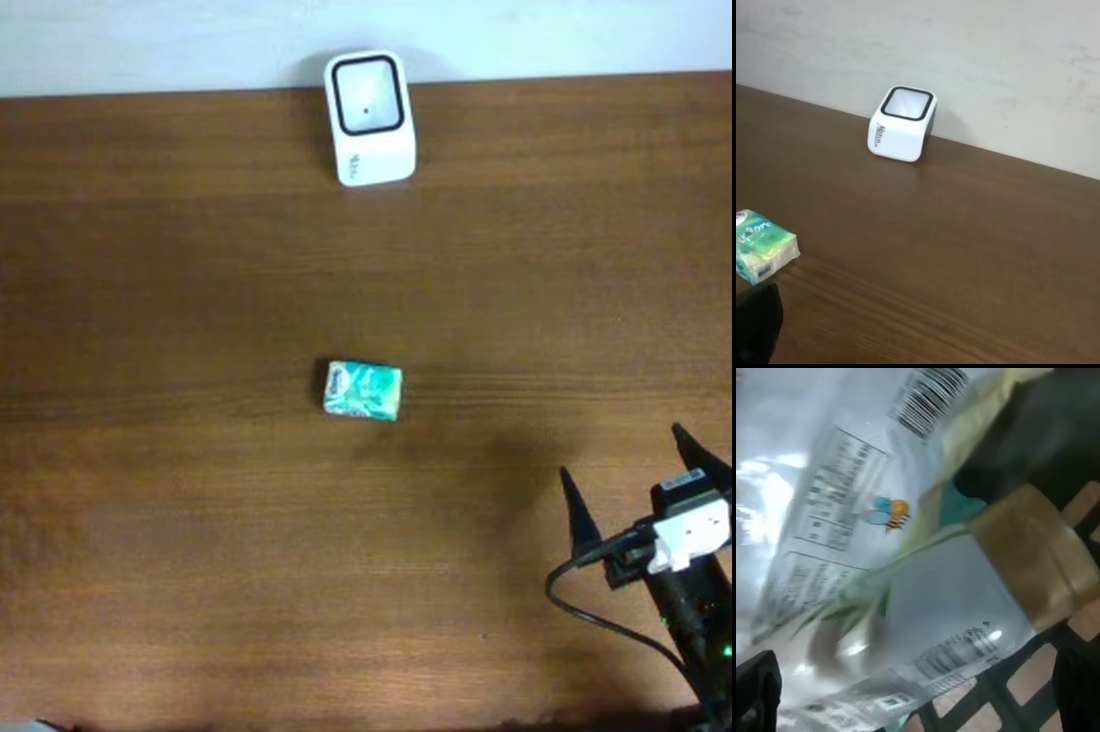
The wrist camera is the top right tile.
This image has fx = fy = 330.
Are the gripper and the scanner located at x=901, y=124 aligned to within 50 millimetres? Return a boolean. False
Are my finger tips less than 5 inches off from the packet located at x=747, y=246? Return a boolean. False
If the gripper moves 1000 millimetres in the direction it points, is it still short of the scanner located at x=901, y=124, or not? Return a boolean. False
